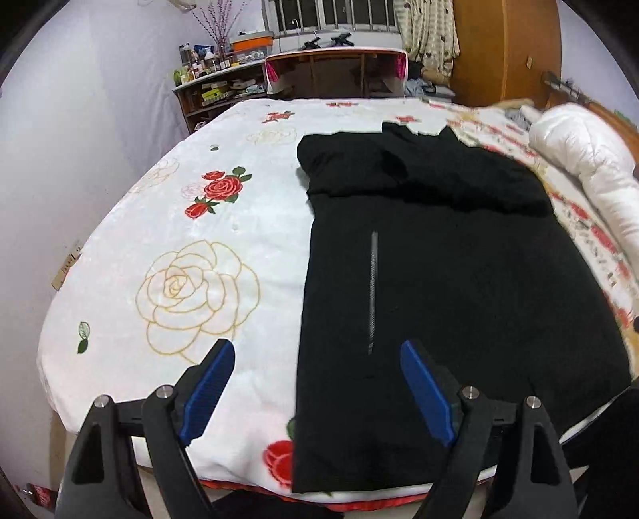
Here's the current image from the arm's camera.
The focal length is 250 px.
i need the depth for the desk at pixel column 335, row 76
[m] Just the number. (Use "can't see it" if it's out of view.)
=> 1.334
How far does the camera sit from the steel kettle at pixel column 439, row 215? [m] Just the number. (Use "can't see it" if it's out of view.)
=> can't see it
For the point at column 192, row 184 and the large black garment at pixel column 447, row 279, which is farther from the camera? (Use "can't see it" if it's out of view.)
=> point at column 192, row 184
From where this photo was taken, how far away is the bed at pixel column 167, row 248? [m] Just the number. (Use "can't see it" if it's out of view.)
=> 0.342
